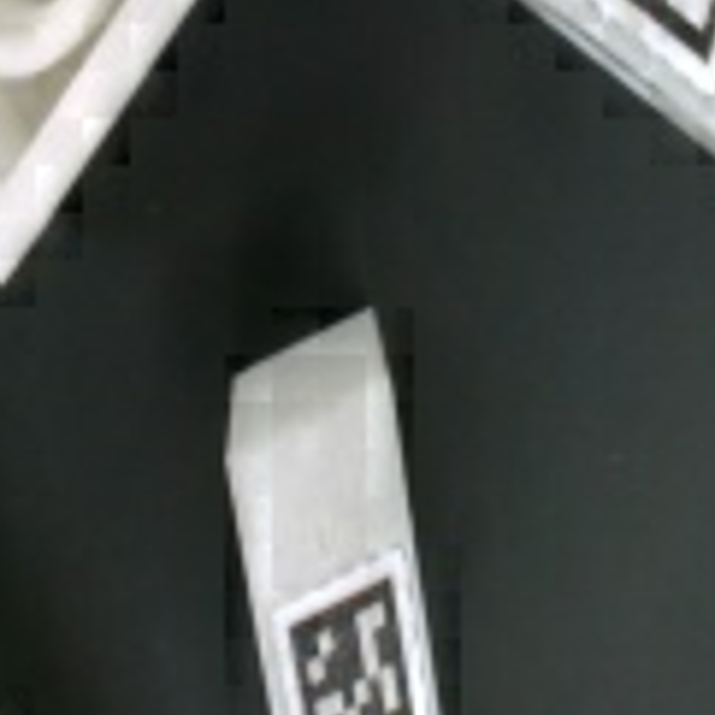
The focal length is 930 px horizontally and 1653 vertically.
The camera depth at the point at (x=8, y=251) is 15.3 cm.
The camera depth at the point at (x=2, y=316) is 18.6 cm.
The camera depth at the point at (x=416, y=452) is 19.7 cm.
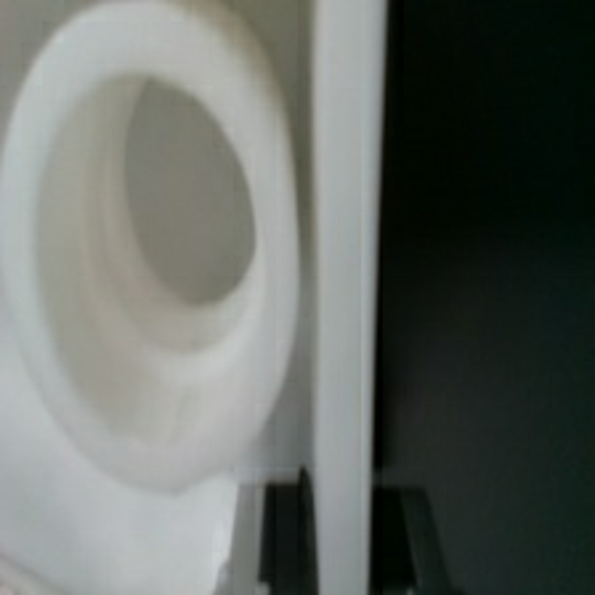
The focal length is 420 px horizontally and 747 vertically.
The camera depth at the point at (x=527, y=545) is 10.2 cm.
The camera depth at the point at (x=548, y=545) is 10.2 cm.
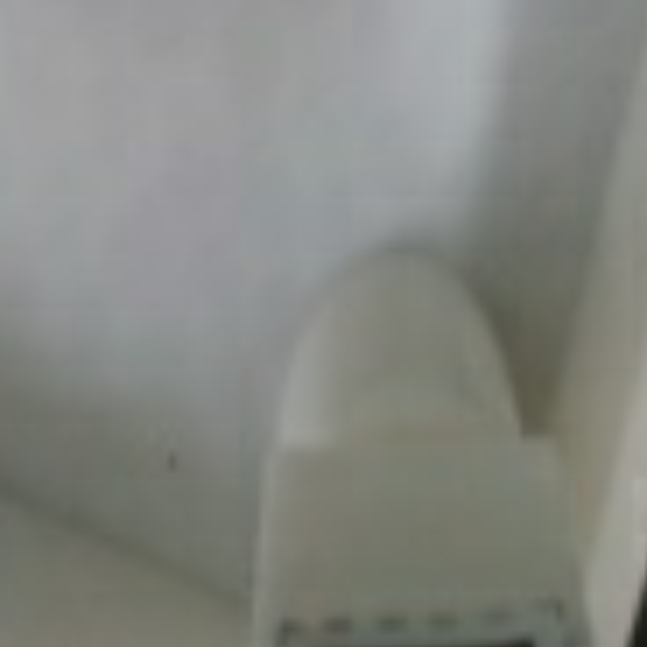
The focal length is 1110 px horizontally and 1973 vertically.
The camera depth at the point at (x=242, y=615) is 15.5 cm.
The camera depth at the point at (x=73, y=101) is 14.3 cm.
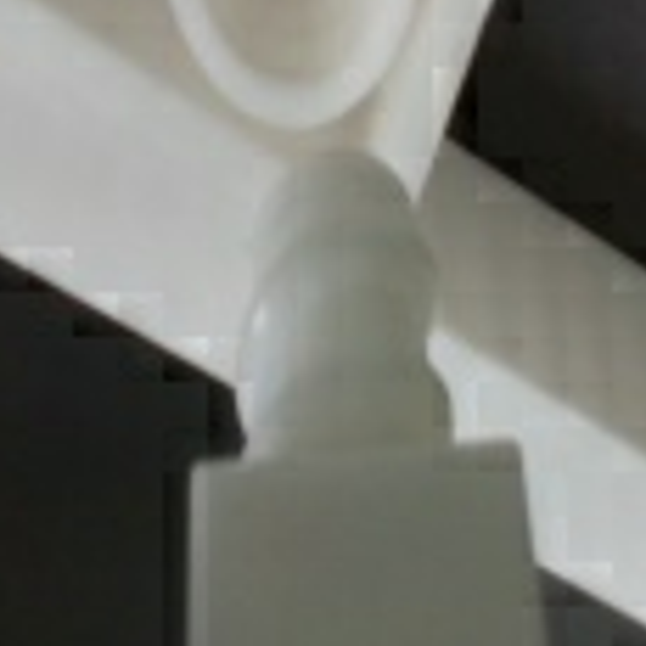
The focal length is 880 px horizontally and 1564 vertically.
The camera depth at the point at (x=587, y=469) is 14.7 cm.
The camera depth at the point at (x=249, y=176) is 12.7 cm.
